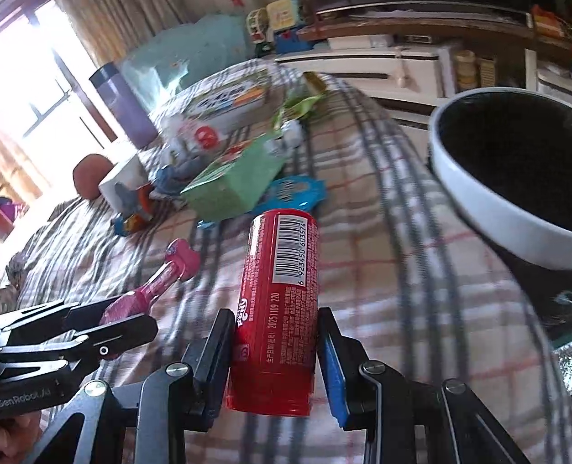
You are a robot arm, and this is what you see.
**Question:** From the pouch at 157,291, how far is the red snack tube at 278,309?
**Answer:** 9.1 cm

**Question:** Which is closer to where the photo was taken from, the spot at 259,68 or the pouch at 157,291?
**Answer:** the pouch at 157,291

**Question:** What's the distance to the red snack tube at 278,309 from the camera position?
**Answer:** 9.6 cm

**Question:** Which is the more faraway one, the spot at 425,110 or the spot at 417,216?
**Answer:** the spot at 425,110

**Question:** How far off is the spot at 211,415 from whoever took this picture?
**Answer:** 6.4 cm

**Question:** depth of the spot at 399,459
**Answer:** 4.2 cm

